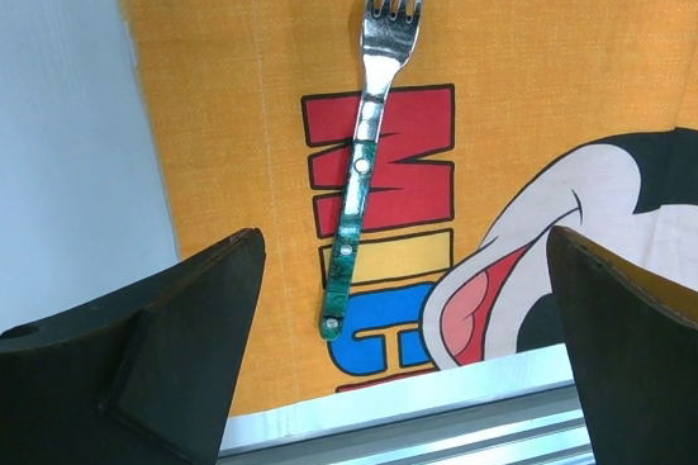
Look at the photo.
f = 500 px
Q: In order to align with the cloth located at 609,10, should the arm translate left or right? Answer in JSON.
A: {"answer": "right"}
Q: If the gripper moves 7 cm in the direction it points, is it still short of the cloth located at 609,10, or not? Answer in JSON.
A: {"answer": true}
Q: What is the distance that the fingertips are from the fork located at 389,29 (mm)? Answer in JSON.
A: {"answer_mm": 105}
